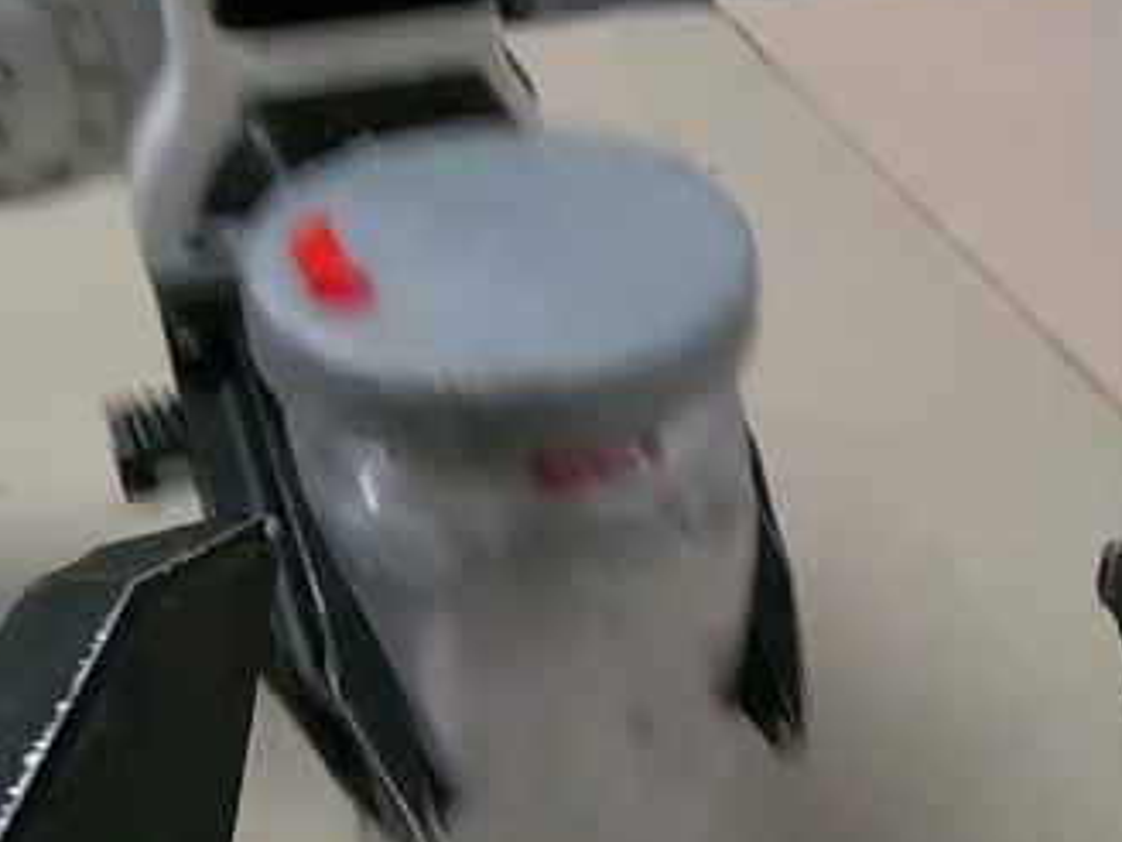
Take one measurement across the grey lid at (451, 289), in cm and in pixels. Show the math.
True size ≈ 4.5 cm
Opposite edges: (244, 289), (754, 289)
Size in the image = 754 - 244 = 510 px
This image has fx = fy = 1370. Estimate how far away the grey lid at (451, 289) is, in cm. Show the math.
Depth = focal length · true size / size in the image = 1370 · 4.5 / 510 = 12.1 cm
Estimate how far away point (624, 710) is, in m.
0.13
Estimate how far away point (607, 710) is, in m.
0.13
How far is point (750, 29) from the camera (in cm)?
68.9
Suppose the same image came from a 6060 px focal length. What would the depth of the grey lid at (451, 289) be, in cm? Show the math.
Depth = focal length · true size / size in the image = 6060 · 4.5 / 510 = 53.5 cm
